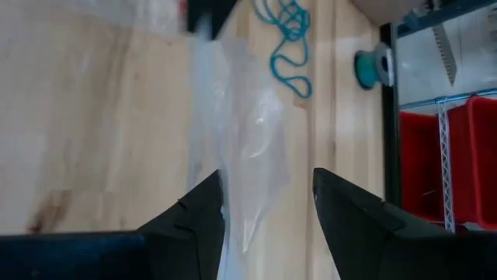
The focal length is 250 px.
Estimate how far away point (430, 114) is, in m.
1.361
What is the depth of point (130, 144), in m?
0.184
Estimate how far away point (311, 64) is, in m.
0.329
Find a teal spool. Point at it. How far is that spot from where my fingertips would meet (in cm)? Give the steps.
Where the fingertips would meet: pixel (272, 182), depth ≈ 10.9 cm
Teal spool: pixel (365, 58), depth ≈ 38.9 cm
Ahead = object depth - fingertip depth = 38.9 - 10.9 = 28.0 cm
Right of the fingertips ≈ 17.1 cm
Down from the fingertips ≈ -14.3 cm
Straight-line distance = √(ahead² + right² + down²) = √(28.0² + 17.1² + (-14.3)²) = 35.8 cm
